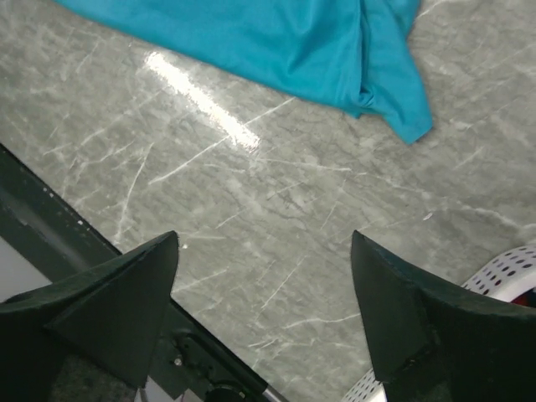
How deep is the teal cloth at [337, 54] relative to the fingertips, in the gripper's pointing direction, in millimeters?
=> Around 184 millimeters
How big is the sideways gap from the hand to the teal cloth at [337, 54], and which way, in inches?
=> Right: 2.2 inches
